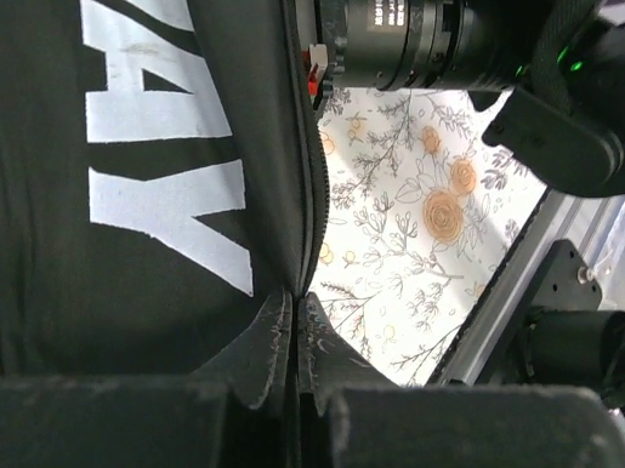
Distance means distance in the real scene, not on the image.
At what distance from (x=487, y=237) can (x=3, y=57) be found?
323mm

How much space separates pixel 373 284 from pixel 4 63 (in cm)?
22.4

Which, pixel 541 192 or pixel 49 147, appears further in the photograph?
pixel 541 192

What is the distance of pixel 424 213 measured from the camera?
33.3cm

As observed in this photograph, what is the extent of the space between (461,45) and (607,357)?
0.221 meters

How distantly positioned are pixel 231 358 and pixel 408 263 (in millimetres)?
240

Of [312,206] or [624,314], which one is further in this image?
[624,314]

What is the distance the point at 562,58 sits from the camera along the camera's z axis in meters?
0.203

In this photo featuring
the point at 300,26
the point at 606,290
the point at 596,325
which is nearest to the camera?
the point at 300,26

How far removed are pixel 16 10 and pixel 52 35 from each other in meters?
0.018

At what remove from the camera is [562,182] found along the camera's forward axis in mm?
215

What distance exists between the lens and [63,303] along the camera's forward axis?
19.3cm

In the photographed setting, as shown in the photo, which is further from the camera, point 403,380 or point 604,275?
point 604,275

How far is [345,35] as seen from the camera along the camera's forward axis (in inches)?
7.29

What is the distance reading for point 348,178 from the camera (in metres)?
0.303

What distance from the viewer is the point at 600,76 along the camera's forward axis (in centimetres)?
19.2

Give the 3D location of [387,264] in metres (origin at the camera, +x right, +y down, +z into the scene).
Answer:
(0.049, 0.020, 0.309)

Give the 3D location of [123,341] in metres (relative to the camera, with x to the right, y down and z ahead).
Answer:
(-0.076, 0.043, 0.188)

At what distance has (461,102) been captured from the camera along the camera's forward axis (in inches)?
14.67

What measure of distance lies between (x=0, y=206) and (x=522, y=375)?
13.38 inches

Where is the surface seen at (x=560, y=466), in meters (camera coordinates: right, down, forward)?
(0.016, 0.015, 0.030)

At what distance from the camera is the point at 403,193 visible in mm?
326

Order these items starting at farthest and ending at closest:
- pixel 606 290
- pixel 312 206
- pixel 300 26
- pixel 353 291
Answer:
pixel 606 290 > pixel 353 291 > pixel 300 26 > pixel 312 206
